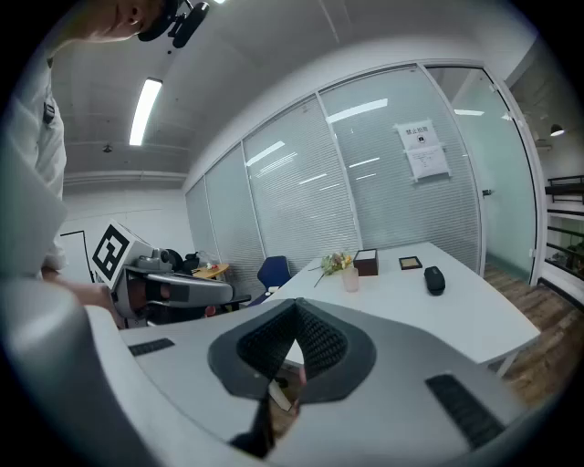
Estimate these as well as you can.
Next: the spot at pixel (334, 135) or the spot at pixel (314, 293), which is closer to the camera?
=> spot at pixel (314, 293)
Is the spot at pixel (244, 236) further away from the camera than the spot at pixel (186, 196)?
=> No
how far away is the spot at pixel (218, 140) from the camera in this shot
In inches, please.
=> 69.9
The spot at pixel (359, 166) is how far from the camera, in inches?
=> 40.0
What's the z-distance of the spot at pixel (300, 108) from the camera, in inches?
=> 45.0
